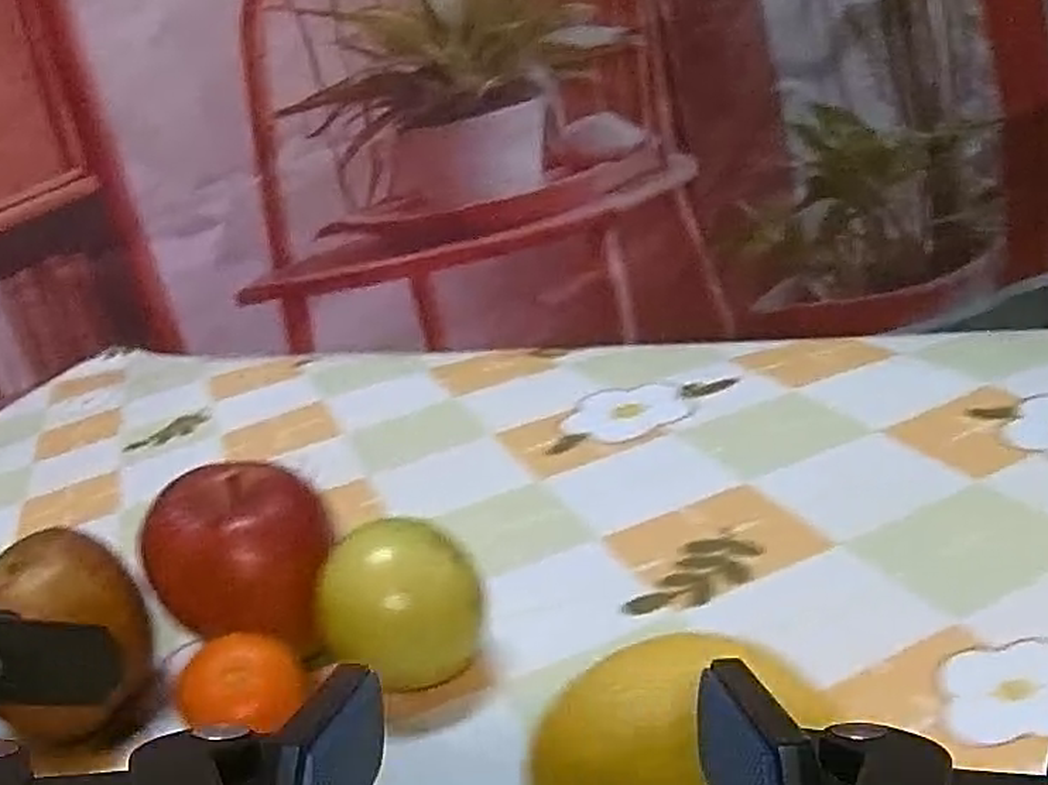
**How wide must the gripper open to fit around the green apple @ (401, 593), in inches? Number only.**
1.8

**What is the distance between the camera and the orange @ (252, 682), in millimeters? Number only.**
266

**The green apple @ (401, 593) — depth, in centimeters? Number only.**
27.1

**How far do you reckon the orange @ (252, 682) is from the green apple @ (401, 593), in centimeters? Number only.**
4.7

